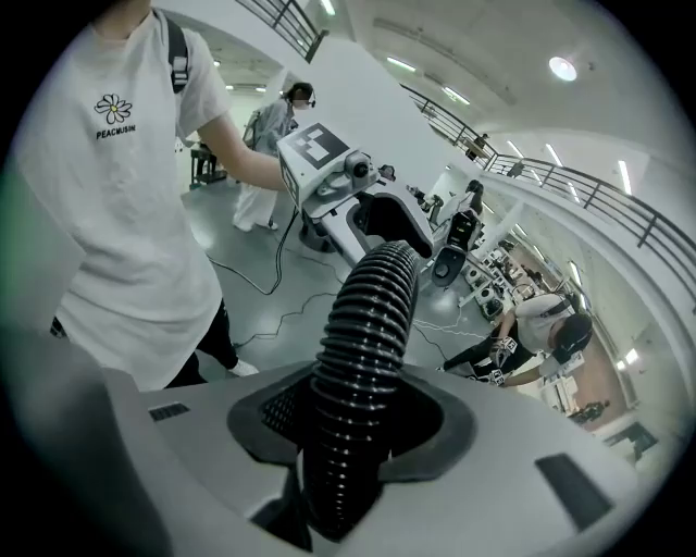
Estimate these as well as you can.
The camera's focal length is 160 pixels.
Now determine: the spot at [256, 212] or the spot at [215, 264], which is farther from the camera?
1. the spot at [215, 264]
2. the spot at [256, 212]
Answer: 2.
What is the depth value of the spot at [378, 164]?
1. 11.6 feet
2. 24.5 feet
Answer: 1.
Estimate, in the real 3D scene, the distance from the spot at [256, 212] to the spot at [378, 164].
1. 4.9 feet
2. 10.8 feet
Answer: 2.
